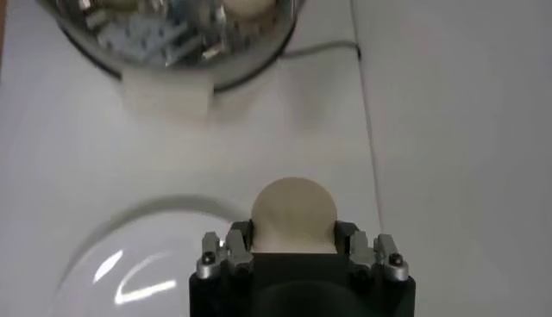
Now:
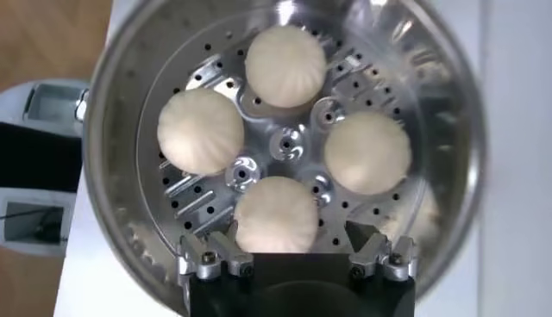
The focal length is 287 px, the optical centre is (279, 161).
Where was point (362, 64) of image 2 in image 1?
out of view
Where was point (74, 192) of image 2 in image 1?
out of view
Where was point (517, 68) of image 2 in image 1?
out of view
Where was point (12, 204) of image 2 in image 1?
out of view
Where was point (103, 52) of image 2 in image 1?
out of view
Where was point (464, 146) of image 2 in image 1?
out of view
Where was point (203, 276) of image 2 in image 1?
on the gripper
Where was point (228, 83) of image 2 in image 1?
out of view
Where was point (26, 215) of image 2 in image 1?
out of view
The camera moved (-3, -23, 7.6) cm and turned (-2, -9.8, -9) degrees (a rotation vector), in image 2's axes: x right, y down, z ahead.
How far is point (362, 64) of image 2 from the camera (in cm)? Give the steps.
In image 1: out of view, so can't triangulate
Estimated depth ~ 29.3 cm
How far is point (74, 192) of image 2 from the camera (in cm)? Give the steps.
In image 1: out of view, so can't triangulate
Estimated depth ~ 88.0 cm
